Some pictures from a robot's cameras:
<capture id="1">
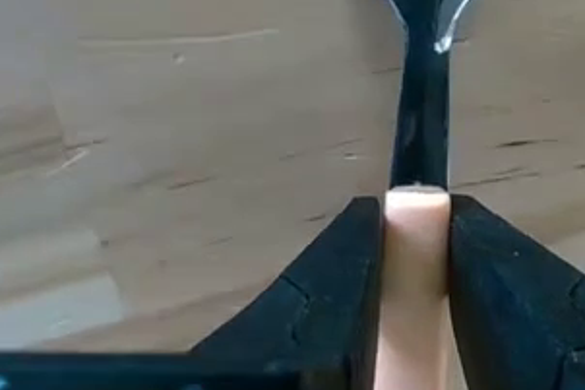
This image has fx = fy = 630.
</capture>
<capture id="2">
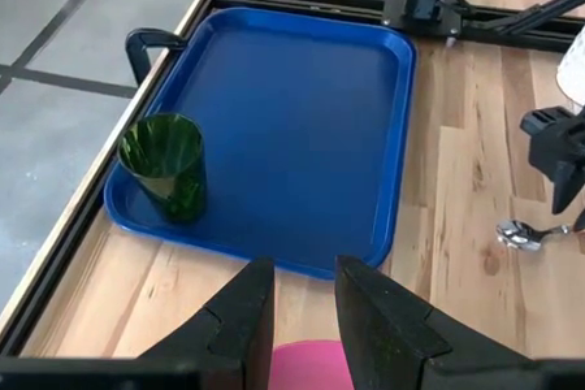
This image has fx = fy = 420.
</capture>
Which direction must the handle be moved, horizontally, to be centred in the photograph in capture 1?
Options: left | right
left
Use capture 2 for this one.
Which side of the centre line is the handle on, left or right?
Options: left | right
left
